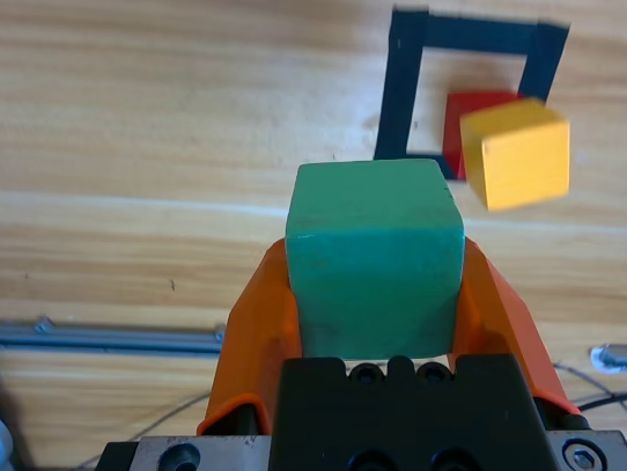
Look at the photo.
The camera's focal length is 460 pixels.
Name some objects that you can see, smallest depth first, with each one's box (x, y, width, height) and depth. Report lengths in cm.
- yellow cube: [460, 98, 109, 113]; 21.0 cm
- red cube: [443, 90, 80, 91]; 25.9 cm

